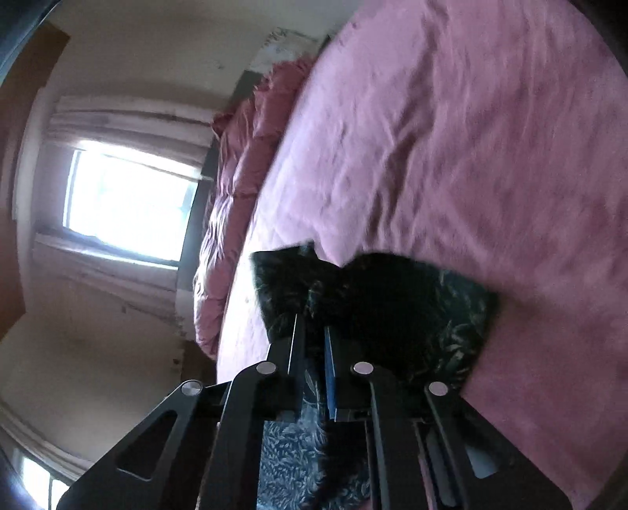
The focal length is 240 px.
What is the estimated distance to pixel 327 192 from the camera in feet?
0.965

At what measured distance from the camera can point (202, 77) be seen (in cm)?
155.5

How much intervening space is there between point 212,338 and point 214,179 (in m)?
1.262

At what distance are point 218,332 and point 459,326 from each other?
56.27 inches

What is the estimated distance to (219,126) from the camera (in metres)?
1.502

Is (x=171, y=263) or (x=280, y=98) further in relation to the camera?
(x=171, y=263)

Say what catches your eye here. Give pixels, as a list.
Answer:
- bright window (129, 204)

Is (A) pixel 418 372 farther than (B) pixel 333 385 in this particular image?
Yes

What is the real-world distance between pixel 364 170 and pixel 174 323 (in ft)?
8.161

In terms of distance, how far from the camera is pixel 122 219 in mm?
1822

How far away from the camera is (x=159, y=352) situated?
85.30 inches

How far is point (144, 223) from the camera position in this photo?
75.62 inches

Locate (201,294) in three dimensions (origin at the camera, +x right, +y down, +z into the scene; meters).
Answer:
(-0.661, 0.172, 1.304)

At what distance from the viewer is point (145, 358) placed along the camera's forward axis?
6.914ft

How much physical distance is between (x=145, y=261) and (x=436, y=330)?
241.1 cm

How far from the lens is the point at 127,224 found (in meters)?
1.851

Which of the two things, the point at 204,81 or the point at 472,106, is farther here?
the point at 204,81

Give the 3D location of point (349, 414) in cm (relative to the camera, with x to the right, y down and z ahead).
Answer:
(1.0, 4.5, 6.4)
